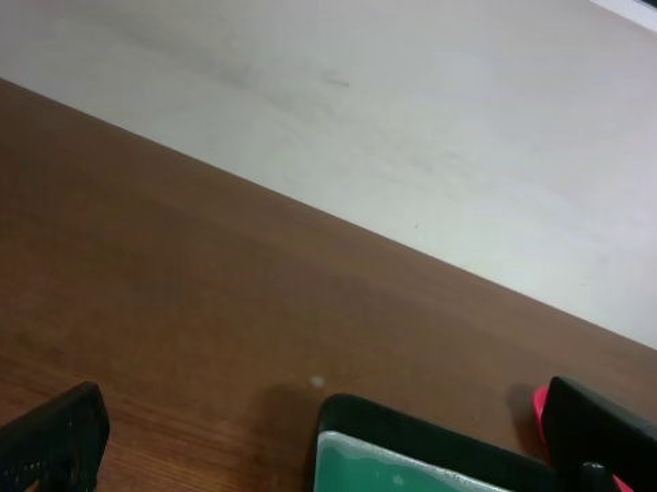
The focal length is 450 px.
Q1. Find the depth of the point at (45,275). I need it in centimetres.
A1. 33 centimetres

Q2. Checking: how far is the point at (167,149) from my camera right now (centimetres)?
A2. 60 centimetres

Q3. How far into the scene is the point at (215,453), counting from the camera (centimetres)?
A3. 27 centimetres

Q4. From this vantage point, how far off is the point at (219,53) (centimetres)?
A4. 55 centimetres

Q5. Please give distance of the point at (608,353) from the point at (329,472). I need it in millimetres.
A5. 518 millimetres

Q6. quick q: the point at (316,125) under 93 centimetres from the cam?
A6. yes

